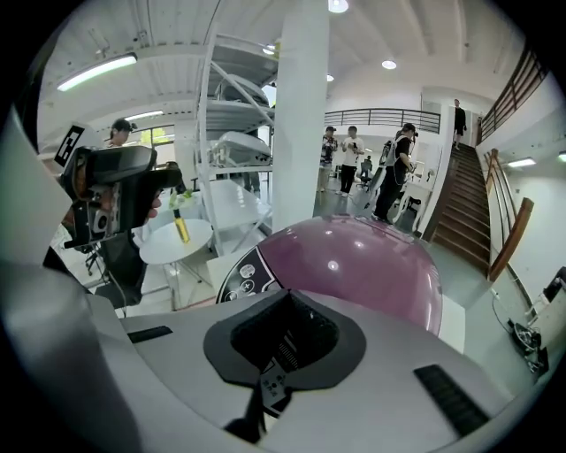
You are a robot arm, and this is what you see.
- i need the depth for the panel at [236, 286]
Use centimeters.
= 13.3
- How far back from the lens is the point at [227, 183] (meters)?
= 2.195
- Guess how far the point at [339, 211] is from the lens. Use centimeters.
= 261.0
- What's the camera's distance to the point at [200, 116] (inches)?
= 20.7
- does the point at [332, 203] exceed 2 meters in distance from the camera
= yes
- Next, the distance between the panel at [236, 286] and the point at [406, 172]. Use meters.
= 2.429
